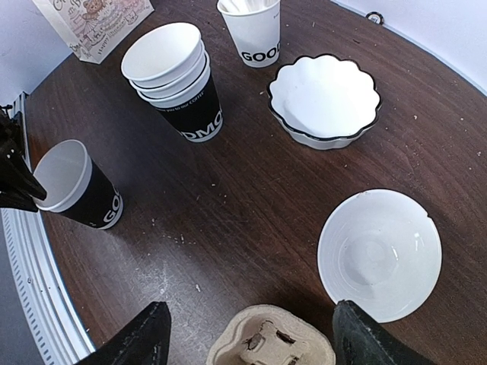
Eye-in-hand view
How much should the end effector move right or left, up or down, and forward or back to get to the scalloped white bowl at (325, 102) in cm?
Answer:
right by 10.1 / up by 5.3 / forward by 27.5
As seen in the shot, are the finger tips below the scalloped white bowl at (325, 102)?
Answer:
yes
